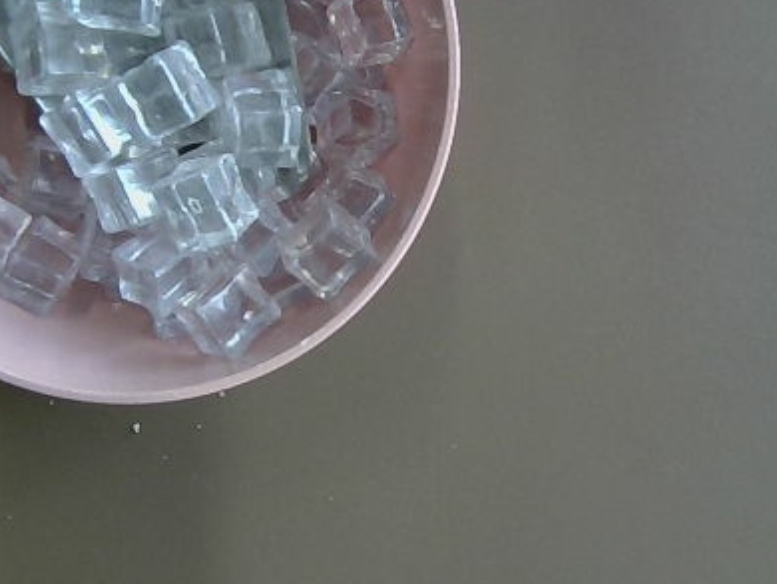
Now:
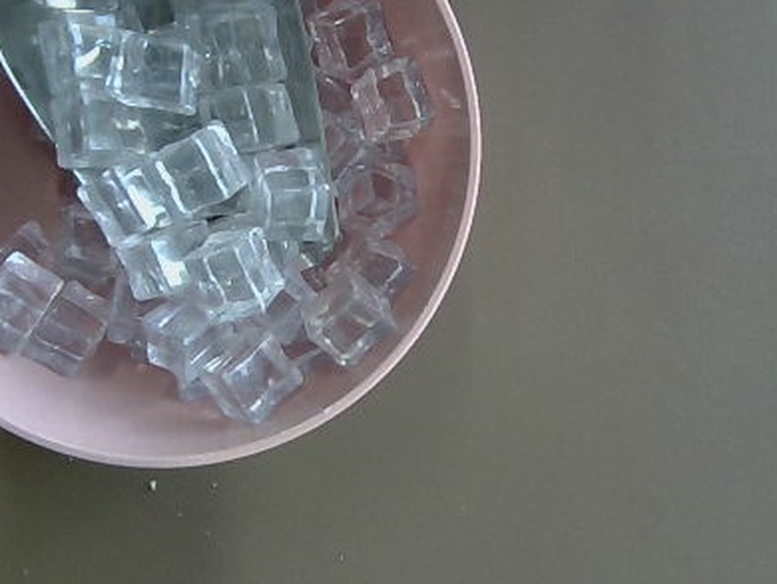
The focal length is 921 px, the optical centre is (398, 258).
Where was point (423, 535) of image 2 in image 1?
[412, 473]
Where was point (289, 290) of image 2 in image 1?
[265, 220]
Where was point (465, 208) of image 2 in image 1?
[443, 133]
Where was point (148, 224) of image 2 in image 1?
[113, 151]
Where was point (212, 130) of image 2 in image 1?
[176, 50]
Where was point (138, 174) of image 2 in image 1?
[101, 99]
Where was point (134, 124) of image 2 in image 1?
[97, 49]
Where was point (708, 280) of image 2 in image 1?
[702, 208]
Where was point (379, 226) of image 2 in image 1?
[360, 155]
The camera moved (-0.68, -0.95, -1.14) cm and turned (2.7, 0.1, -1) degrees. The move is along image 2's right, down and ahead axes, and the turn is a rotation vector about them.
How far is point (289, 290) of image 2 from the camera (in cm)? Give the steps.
In image 1: (265, 220)
Lens distortion: small
With the camera's turn undone = (265, 220) rotated by (-2.7, -0.1, 1) degrees = (264, 261)
Disparity in y = 261 - 290 = -29 px
Pixels from centre = 261 - 258 = 3 px
Depth = (focal length × move down - pixels from centre × move ahead) / disparity = (921 × (-0.95) - 3 × (-1.14)) / (-29) = (-874.95 - (-3.42)) / (-29) = -871.53 / (-29) = 30.1 cm
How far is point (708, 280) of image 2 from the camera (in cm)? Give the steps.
In image 1: (702, 208)
Lens distortion: small
With the camera's turn undone = (702, 208) rotated by (-2.7, -0.1, 1) degrees = (700, 257)
Disparity in y = 257 - 280 = -23 px
Pixels from centre = 257 - 258 = -1 px
Depth = (focal length × move down - pixels from centre × move ahead) / disparity = (921 × (-0.95) - (-1) × (-1.14)) / (-23) = (-874.95 - 1.14) / (-23) = -876.09 / (-23) = 38.1 cm
